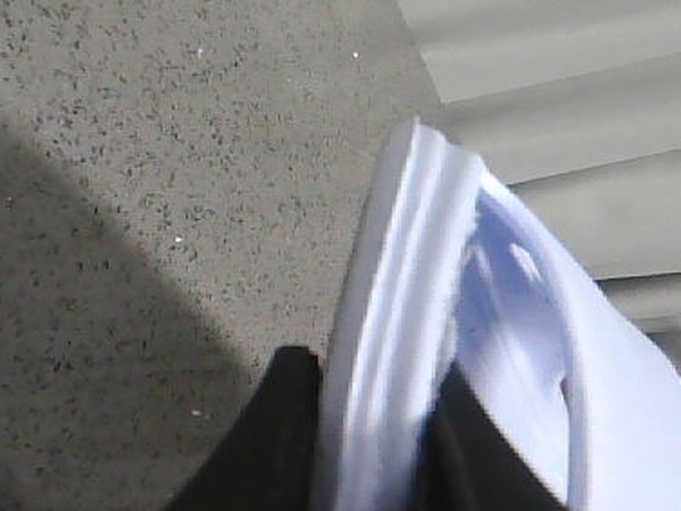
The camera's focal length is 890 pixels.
The image puts the surface at x=233, y=463 at a depth of 8.7cm.
The distance between the camera and the surface at x=82, y=307 comes out to 27.7cm.
From where the picture was taken, the surface at x=297, y=459 is about 8.9cm away.
Relative to the camera, the surface at x=485, y=318 is deeper than the surface at x=235, y=495 by 7.9cm.
In this image, the depth of the surface at x=486, y=340 is roughly 16.1cm.
The actual distance between the surface at x=235, y=495 and the surface at x=297, y=459 is close to 0.9cm.
